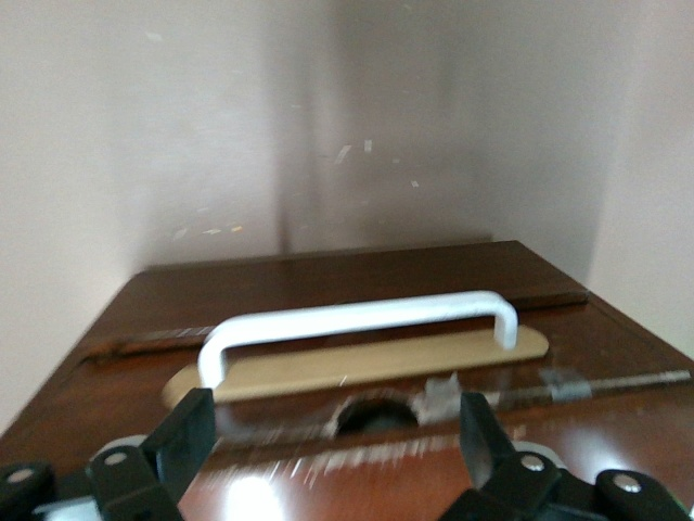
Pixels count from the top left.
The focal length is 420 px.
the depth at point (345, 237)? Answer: 35.4 centimetres
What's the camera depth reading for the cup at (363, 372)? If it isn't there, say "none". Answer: none
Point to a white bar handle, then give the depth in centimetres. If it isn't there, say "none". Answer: (358, 322), 21.4 centimetres
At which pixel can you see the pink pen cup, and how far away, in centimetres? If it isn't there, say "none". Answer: none
